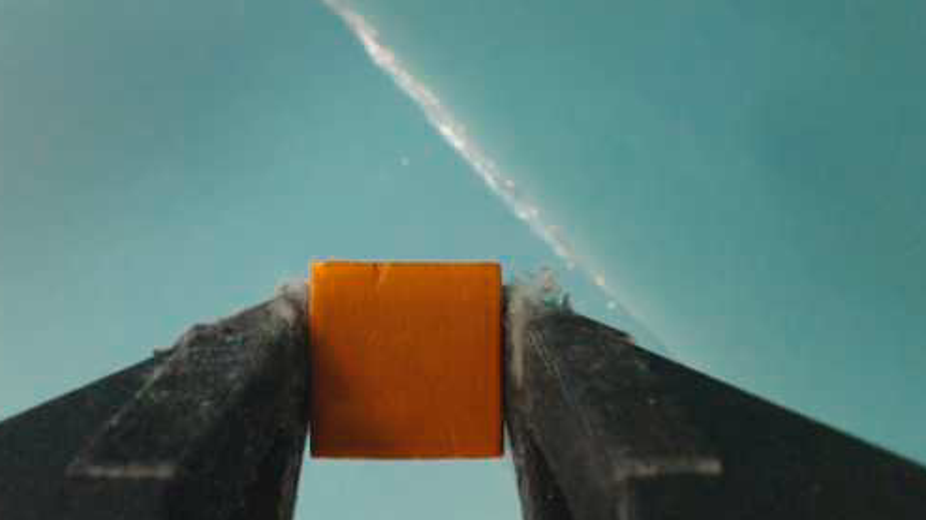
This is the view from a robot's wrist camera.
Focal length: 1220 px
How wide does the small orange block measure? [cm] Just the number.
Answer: 2.2
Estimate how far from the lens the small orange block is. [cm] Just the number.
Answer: 14.0
